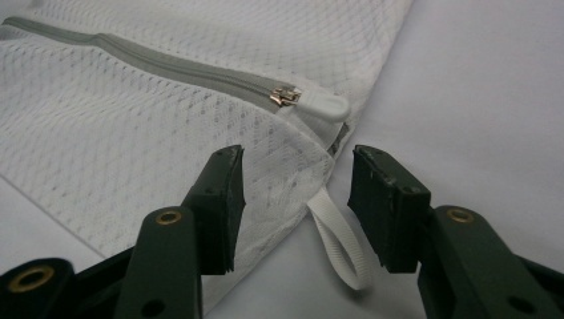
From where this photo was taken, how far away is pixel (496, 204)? Approx. 0.099 m
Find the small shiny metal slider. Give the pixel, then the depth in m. (285, 97), 0.116 m
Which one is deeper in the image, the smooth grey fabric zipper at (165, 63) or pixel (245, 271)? The smooth grey fabric zipper at (165, 63)
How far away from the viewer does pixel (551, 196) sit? Approx. 0.097 m
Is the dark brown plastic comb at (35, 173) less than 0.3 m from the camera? Not in view
